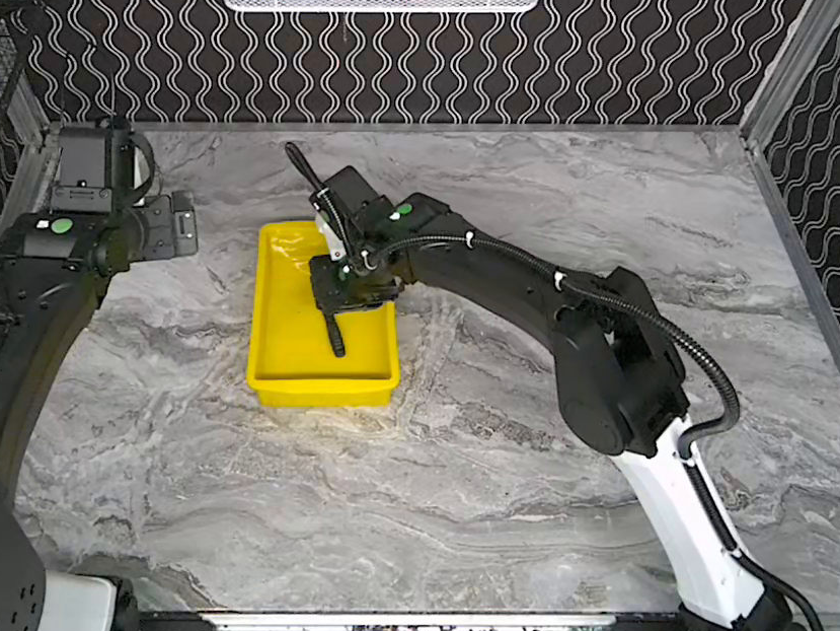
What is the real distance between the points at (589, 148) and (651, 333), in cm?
63.5
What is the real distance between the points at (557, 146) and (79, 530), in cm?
86.2
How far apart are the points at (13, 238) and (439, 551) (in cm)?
56.1
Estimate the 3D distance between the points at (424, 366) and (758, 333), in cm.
44.8
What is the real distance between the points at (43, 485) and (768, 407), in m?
0.87
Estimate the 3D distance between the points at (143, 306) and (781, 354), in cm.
84.3
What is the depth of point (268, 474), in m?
0.89
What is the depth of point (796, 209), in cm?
115.9
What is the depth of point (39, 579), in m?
0.48
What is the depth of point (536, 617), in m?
0.79
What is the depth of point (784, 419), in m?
0.92
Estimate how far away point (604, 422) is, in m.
0.59
